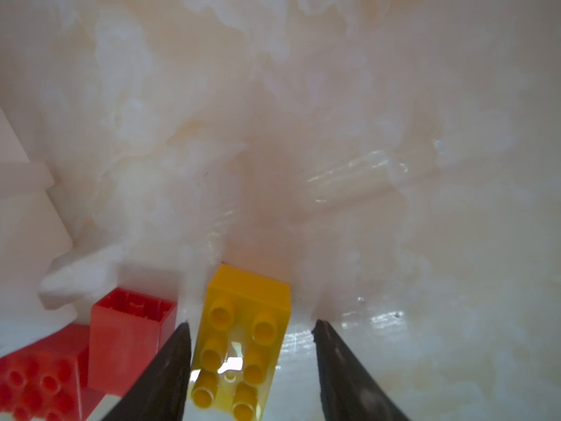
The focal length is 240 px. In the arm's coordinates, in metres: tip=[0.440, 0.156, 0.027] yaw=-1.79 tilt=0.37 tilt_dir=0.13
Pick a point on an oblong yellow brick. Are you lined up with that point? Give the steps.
Oblong yellow brick: at (243, 342)
Going straight down, the gripper lands at: (251, 339)
Offset right in the image: about -0.003 m
Offset up in the image: about 0.003 m
Image right, in the arm's axes = (cos(yaw), sin(yaw)) = (cos(-1.79), sin(-1.79)) = (-0.217, -0.976)
Image up, in the arm's axes = (-sin(yaw), cos(yaw)) = (0.976, -0.217)
Move = offset right * image right + offset up * image up = -0.003 * (-0.217, -0.976) + 0.003 * (0.976, -0.217) = (0.004, 0.002) m
Goal = tip + move = (0.440, 0.156) + (0.004, 0.002) = (0.444, 0.158) m
Length of the move = sqrt(0.004^2 + 0.002^2) = 0.004 m
Lined up (within 0.02 m)? 0.004 < 0.02, so yes
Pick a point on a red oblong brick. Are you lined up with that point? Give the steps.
Red oblong brick: at (22, 383)
Going straight down, the gripper lands at: (251, 339)
Offset right in the image: about -0.097 m
Offset up in the image: about -0.023 m
Image right, in the arm's axes = (cos(yaw), sin(yaw)) = (cos(-1.79), sin(-1.79)) = (-0.217, -0.976)
Image up, in the arm's axes = (-sin(yaw), cos(yaw)) = (0.976, -0.217)
Move = offset right * image right + offset up * image up = -0.097 * (-0.217, -0.976) + (-0.023) * (0.976, -0.217) = (-0.001, 0.100) m
Goal = tip + move = (0.440, 0.156) + (-0.001, 0.100) = (0.439, 0.256) m
Length of the move = sqrt((-0.001)^2 + 0.100^2) = 0.100 m
Lined up (within 0.02 m)? 0.100 >= 0.02, so no
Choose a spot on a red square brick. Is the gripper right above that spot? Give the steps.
Red square brick: at (127, 346)
Going straight down, the gripper lands at: (251, 339)
Offset right in the image: about -0.051 m
Offset up in the image: about -0.005 m
Image right, in the arm's axes = (cos(yaw), sin(yaw)) = (cos(-1.79), sin(-1.79)) = (-0.217, -0.976)
Image up, in the arm's axes = (-sin(yaw), cos(yaw)) = (0.976, -0.217)
Move = offset right * image right + offset up * image up = -0.051 * (-0.217, -0.976) + (-0.005) * (0.976, -0.217) = (0.006, 0.051) m
Goal = tip + move = (0.440, 0.156) + (0.006, 0.051) = (0.446, 0.207) m
Length of the move = sqrt(0.006^2 + 0.051^2) = 0.051 m
Lined up (within 0.02 m)? 0.051 >= 0.02, so no
